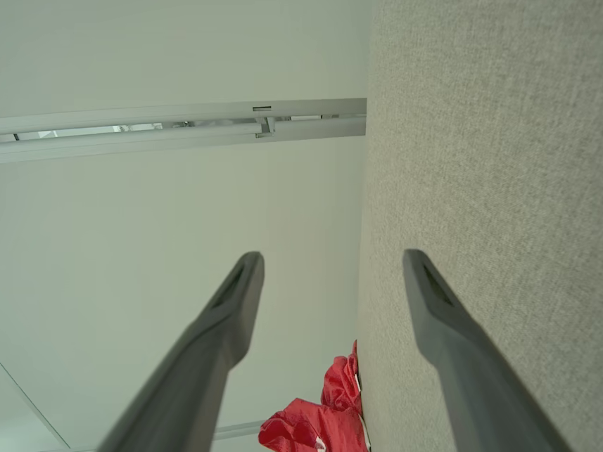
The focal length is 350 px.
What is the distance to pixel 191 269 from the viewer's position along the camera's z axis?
833 mm

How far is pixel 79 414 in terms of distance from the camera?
3.373ft

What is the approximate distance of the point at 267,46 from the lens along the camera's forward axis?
62.7 centimetres

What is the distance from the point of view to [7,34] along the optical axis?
57.7 cm

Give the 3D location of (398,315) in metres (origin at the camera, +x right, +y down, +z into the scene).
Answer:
(0.091, 0.084, 0.318)

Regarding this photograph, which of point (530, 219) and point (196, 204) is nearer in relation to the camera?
point (530, 219)

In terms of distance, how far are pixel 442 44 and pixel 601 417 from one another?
0.20 m

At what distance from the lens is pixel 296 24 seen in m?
0.61

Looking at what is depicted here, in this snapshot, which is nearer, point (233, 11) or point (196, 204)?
point (233, 11)

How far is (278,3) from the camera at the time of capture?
1.945 feet

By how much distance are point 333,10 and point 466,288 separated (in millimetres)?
579

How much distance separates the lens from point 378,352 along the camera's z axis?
1.336 ft

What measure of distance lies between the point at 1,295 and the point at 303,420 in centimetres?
74.0

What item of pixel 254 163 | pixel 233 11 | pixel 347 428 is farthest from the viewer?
pixel 254 163

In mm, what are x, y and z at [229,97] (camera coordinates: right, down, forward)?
(-134, -242, 667)

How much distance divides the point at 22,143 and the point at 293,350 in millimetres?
798

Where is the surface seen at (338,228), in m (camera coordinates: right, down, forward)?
(0.090, 0.008, 0.827)

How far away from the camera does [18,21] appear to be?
0.57 metres

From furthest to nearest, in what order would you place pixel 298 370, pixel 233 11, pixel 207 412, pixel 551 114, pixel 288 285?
pixel 298 370 → pixel 288 285 → pixel 233 11 → pixel 551 114 → pixel 207 412

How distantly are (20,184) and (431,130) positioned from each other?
2.567 ft

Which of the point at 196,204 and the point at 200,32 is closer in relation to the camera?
the point at 200,32

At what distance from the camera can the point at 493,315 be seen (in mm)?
176

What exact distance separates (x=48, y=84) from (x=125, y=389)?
0.81 metres
